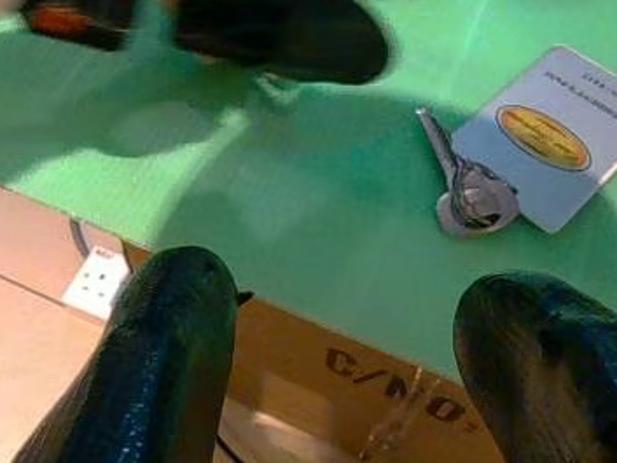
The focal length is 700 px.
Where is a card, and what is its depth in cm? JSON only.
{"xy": [563, 126], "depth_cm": 25.5}
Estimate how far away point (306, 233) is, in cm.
23.2
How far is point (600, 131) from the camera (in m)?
0.255
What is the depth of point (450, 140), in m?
0.249
